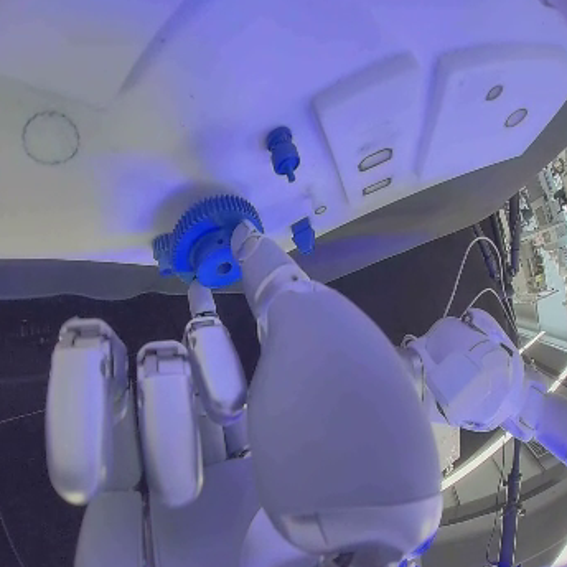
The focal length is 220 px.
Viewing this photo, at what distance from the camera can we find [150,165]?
92 millimetres

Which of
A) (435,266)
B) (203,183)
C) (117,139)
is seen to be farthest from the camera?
(435,266)

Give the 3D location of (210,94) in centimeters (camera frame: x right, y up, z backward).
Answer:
(-2.7, 6.0, -7.4)

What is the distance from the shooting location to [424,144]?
136mm

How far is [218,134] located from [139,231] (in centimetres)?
8.4

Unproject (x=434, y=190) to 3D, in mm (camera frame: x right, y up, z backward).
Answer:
(180, 94, -229)

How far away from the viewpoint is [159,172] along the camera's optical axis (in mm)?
99

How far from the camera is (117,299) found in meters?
0.219

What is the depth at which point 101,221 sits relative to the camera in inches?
4.16

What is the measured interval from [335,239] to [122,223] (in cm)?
25.9

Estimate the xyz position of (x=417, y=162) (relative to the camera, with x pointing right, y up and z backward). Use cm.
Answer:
(11.0, 8.2, -15.9)

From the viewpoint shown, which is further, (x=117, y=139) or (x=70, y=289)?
(x=70, y=289)

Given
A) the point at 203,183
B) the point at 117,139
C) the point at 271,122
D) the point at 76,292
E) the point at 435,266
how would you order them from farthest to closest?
the point at 435,266 → the point at 76,292 → the point at 203,183 → the point at 271,122 → the point at 117,139

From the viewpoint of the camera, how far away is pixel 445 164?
0.541ft

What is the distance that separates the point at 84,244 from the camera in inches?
4.46

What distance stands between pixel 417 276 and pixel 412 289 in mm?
35

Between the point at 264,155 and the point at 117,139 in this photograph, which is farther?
the point at 264,155

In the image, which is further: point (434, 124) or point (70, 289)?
point (70, 289)

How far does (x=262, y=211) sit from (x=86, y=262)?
0.478 ft

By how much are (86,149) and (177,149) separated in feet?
0.135

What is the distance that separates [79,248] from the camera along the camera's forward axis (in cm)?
11.3

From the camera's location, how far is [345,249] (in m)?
0.376

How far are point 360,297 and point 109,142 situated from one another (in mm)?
660
